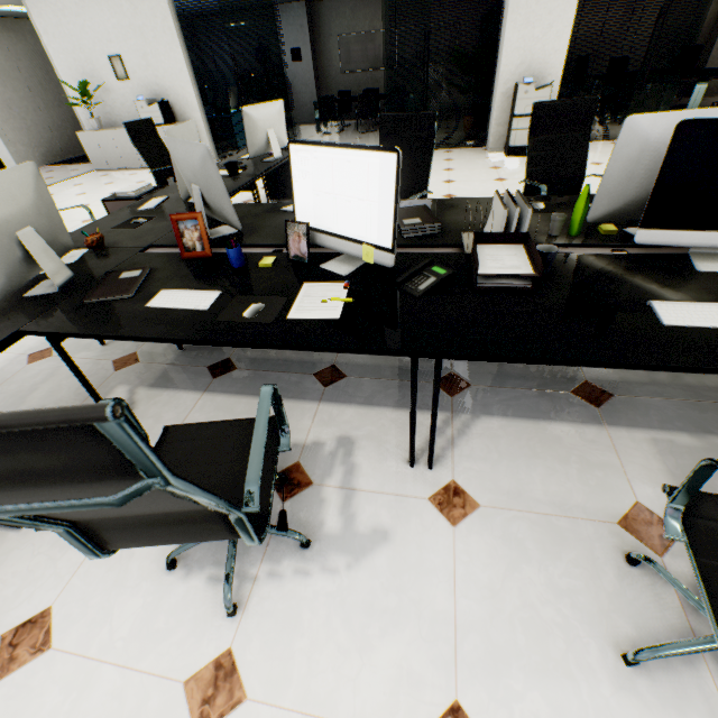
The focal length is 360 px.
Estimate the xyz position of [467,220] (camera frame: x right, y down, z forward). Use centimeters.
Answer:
(63, -81, 210)

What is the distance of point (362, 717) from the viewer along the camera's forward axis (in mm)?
1073

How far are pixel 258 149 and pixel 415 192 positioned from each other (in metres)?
1.96

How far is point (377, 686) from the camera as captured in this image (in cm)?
112

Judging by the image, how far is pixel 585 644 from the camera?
1163mm

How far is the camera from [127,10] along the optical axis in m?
6.81

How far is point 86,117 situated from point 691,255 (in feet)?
37.1

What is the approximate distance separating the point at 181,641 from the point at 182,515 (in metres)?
0.69

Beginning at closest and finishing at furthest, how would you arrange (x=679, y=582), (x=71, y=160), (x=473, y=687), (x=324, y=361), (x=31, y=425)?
(x=31, y=425) < (x=473, y=687) < (x=679, y=582) < (x=324, y=361) < (x=71, y=160)

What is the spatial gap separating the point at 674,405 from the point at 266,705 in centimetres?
224

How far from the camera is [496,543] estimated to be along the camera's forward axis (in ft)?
4.66

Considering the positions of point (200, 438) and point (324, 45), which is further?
point (324, 45)

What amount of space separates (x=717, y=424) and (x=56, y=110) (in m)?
14.9

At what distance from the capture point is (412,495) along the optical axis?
5.27ft

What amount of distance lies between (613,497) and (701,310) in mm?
818

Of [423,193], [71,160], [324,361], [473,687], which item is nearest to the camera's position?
[473,687]

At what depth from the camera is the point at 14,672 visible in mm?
1223

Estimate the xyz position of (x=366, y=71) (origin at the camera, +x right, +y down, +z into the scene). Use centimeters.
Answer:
(23, -921, 1148)

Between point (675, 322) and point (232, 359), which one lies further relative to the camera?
point (232, 359)

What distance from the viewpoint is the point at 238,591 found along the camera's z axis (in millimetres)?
1360

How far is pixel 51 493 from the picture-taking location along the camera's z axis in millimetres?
665

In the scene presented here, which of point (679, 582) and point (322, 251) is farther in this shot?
point (322, 251)

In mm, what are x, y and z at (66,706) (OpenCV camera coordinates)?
(-932, 1107, 1145)
